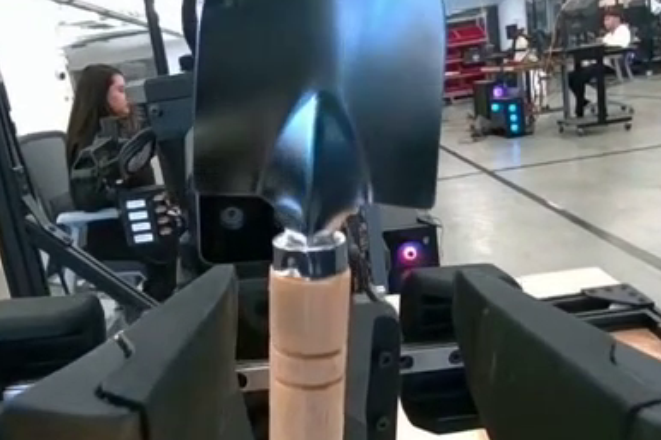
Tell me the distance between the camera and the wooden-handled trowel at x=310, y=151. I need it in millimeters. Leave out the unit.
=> 111
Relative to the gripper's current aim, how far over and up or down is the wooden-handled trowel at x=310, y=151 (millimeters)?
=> left: 8; up: 25
